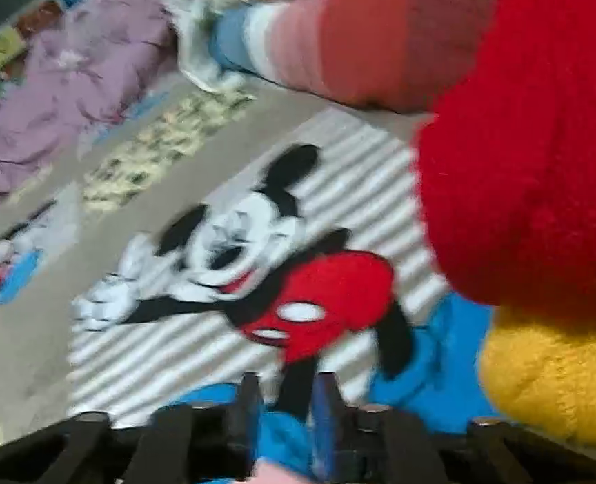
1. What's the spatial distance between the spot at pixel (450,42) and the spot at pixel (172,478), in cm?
About 33.9 centimeters.
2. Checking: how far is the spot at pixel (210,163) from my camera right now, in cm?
About 50.1 centimeters.
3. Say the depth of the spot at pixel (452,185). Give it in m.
About 0.106 meters.
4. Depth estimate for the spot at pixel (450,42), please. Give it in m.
About 0.331 meters.
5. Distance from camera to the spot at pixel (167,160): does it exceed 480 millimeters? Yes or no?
Yes.
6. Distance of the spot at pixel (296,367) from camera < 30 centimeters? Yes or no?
Yes.
